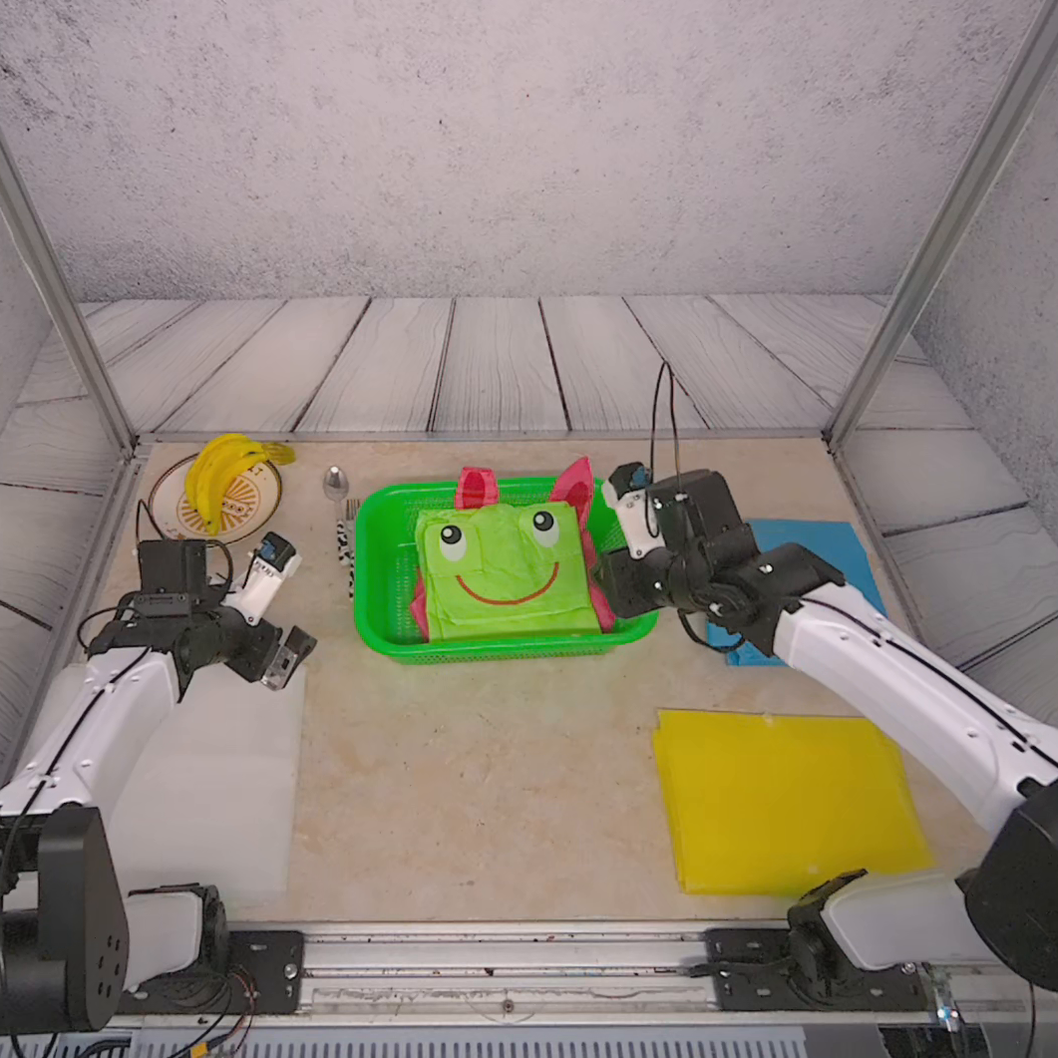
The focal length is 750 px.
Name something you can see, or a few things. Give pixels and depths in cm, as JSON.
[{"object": "aluminium front rail", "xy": [617, 970], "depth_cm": 75.7}, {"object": "cow pattern handle spoon", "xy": [337, 484], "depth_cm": 115.9}, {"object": "yellow banana bunch", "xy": [222, 458], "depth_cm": 112.3}]
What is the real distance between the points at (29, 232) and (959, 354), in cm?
121.5
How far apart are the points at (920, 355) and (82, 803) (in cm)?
114.6
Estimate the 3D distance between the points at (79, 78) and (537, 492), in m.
0.747
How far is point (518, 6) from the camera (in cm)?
80.7
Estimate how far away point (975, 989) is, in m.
0.743
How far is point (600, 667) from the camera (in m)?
0.971
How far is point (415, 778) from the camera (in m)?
0.879
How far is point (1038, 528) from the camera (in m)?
0.859
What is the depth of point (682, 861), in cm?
80.0
